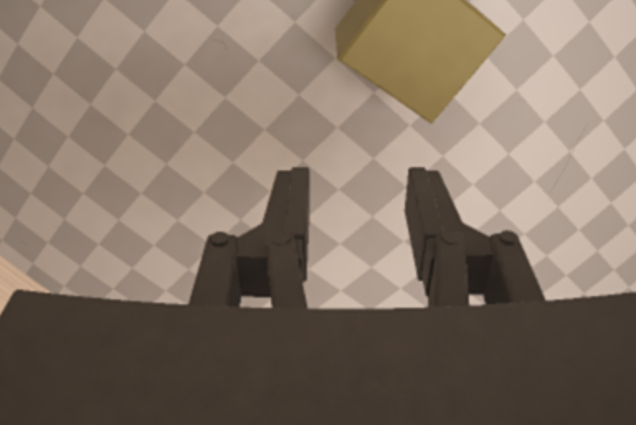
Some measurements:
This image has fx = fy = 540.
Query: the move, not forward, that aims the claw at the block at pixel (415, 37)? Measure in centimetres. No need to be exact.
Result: Right by 2 cm / up by 3 cm.
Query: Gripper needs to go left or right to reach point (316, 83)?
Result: Left.
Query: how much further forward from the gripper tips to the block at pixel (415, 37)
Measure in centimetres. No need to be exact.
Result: 5 cm.
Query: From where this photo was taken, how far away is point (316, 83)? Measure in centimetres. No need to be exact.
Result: 25 cm.
